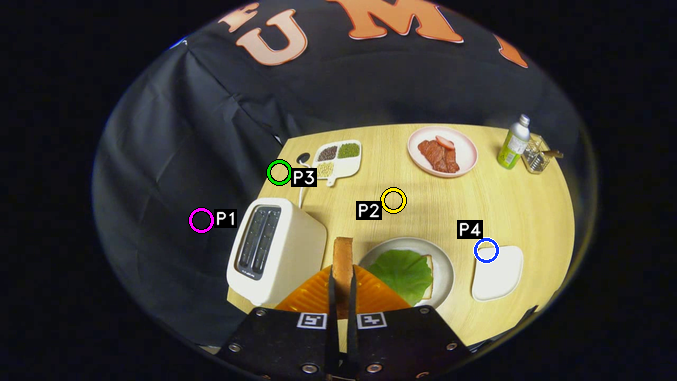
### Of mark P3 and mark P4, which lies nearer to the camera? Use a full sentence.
Comparing how far mark P3 and mark P4 are from the camera, the nearer is mark P4.

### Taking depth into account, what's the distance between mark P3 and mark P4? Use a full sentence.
Going straight from mark P3 to mark P4 covers 71.5 centimeters.

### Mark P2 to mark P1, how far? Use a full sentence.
The 3D distance between mark P2 and mark P1 comes to 85.5 centimeters.

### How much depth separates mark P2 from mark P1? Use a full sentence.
How much farther mark P1 is than mark P2 from the camera: 20.8 centimeters.

